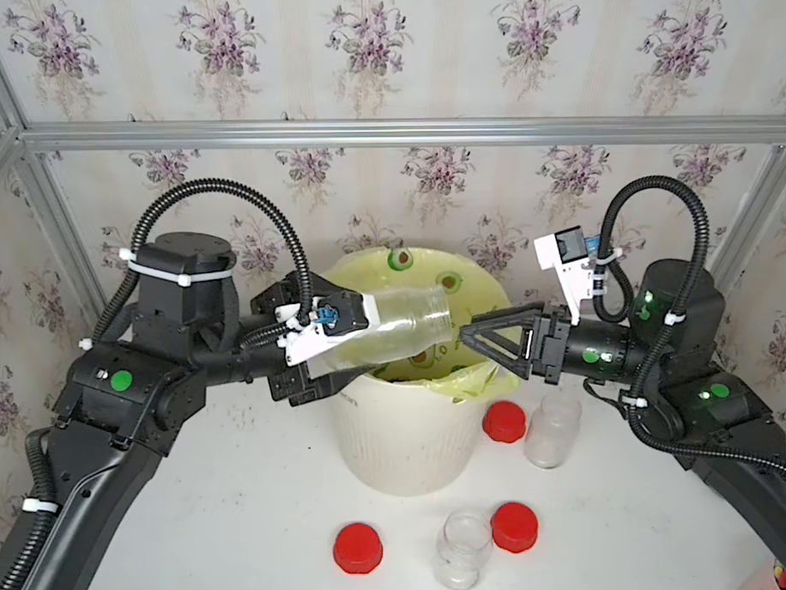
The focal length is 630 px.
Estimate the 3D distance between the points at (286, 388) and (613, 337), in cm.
31.3
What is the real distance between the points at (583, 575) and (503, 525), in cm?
13.5
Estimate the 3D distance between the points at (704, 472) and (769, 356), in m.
0.702
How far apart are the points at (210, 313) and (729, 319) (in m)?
1.077
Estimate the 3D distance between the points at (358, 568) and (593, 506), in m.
0.375
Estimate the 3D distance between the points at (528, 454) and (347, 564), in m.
0.347
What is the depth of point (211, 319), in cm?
49.0
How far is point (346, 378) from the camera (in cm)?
58.0
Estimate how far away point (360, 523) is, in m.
0.940
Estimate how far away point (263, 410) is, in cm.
108.5
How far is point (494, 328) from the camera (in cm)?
61.0
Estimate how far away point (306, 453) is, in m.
1.035
